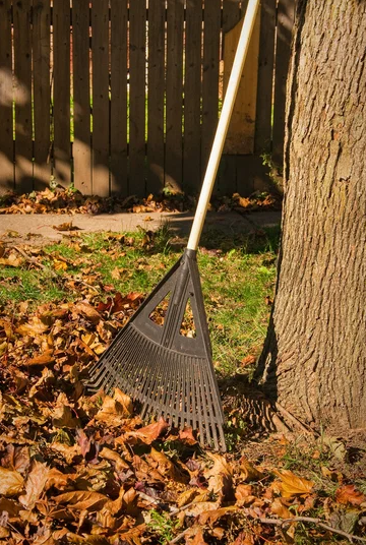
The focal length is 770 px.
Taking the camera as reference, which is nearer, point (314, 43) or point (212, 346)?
point (314, 43)

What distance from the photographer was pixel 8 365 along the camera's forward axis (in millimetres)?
3459

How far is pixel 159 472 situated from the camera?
2.82 m

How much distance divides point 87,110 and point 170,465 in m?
4.50

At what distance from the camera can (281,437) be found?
3.13m

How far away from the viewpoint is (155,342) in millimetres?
3232

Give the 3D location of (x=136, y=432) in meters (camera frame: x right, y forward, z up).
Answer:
(-0.18, 2.99, -0.62)

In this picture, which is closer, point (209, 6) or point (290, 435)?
point (290, 435)

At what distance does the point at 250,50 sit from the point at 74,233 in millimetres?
2509

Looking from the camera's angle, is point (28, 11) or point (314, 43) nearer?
point (314, 43)

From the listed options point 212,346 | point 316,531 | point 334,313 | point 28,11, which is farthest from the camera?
point 28,11

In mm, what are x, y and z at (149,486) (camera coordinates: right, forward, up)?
(-118, 2752, -766)

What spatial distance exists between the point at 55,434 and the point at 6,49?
442cm

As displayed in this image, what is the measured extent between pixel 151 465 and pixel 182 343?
54 cm

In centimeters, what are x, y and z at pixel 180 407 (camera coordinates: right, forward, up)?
(-1, 307, -54)

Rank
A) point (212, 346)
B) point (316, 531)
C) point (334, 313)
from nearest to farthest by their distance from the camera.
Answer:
point (316, 531)
point (334, 313)
point (212, 346)

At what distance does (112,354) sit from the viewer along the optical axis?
3.32m

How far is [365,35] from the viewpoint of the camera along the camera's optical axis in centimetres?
282

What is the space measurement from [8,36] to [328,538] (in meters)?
5.24

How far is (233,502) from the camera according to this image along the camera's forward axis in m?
2.67

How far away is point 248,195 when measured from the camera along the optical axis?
23.7 feet

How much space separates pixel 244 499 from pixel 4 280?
2452mm

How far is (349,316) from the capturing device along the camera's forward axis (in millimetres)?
3034
